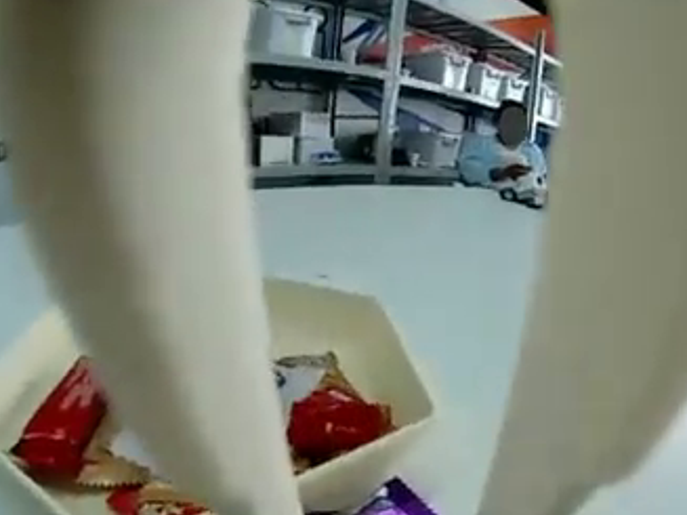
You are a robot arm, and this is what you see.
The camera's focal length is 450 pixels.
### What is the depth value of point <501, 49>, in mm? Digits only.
3126

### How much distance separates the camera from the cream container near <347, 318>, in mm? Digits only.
240

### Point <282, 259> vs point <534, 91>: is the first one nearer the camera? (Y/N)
Y

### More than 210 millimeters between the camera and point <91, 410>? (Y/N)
N

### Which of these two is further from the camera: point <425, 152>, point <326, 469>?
point <425, 152>

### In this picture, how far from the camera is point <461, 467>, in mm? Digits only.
166

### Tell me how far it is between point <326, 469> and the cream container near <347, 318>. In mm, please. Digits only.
126

